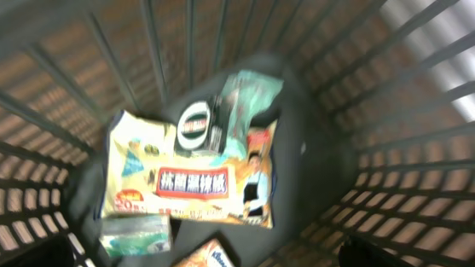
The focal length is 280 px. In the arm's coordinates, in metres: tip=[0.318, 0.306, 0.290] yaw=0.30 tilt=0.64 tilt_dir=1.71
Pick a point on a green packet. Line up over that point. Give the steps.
Green packet: pixel (135, 235)
Going straight down, the gripper lands at: (178, 217)
Offset right in the image ~ -0.046 m
Offset up in the image ~ -0.018 m
Image right, in the arm's axes = (cos(yaw), sin(yaw)) = (cos(0.30), sin(0.30)) = (0.955, 0.296)
Image up, in the arm's axes = (-sin(yaw), cos(yaw)) = (-0.296, 0.955)
Move = offset right * image right + offset up * image up = -0.046 * (0.955, 0.296) + (-0.018) * (-0.296, 0.955) = (-0.039, -0.031) m
New position = tip + move = (0.318, 0.306) + (-0.039, -0.031) = (0.279, 0.275) m
Length of the move = sqrt((-0.039)**2 + (-0.031)**2) = 0.050 m
Lined up before moving (within 0.02 m)? 0.050 >= 0.02, so no
